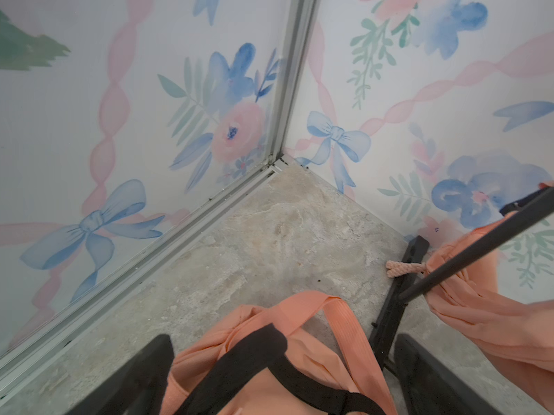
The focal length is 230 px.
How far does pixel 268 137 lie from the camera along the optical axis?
21.69 inches

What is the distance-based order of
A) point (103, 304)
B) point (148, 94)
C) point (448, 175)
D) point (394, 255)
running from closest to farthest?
point (148, 94), point (103, 304), point (448, 175), point (394, 255)

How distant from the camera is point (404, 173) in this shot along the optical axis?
434 millimetres

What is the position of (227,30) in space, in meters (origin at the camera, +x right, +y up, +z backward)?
(-0.063, 0.213, -0.306)

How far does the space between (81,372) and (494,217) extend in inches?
24.62

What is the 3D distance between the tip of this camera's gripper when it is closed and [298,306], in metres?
0.226

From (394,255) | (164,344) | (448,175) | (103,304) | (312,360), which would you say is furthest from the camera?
(394,255)

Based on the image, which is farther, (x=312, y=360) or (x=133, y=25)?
(x=312, y=360)

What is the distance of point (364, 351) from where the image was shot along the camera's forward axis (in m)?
0.289

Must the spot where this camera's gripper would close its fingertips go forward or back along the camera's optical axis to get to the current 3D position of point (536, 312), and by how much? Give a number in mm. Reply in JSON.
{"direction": "forward", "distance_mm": 82}

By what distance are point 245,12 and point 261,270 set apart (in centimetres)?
34.5

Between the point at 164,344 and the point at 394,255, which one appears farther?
the point at 394,255

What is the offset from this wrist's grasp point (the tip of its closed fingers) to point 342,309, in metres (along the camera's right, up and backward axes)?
(0.087, -0.080, -0.220)

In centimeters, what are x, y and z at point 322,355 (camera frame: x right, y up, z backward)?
(5.8, -17.4, -28.6)

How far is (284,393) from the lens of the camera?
0.888 feet

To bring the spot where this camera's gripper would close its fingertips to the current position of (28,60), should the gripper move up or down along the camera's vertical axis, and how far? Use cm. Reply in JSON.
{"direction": "up", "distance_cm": 15.3}

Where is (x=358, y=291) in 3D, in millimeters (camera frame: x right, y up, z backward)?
(138, -134, -387)

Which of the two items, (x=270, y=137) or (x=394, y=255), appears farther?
(x=270, y=137)

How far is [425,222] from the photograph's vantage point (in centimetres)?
45.8

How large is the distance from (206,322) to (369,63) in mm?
448

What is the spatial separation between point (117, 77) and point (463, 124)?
45.1cm

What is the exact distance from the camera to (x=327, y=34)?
0.393 meters

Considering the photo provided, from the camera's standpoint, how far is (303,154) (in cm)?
55.5

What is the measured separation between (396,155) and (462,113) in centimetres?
11.1

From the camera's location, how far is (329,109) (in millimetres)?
460

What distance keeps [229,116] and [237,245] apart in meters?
0.207

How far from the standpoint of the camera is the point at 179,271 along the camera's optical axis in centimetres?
35.5
